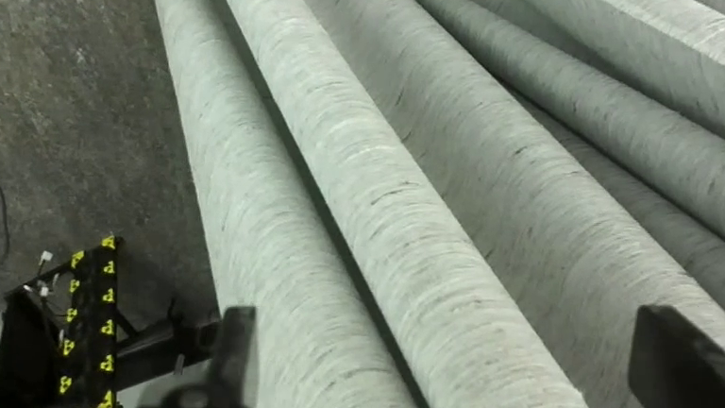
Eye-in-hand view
[request] Work out how far point (219,392) is from the camera's viewpoint.
[reply] 0.116 m.
[request] ok so point (661,357) and point (47,267), which one is further away from the camera in this shot
[reply] Point (47,267).
[request] How far away from the viewer does point (551,84) sit?
[reply] 0.566 m.
[request] What is the depth value of point (162,297)?
[reply] 2.057 m.
[request] How far is point (219,392) located from point (373,348)?
[reply] 0.174 m.
[request] How long would a straight line from point (359,333) to point (47,267) be?
[reply] 1.854 m.
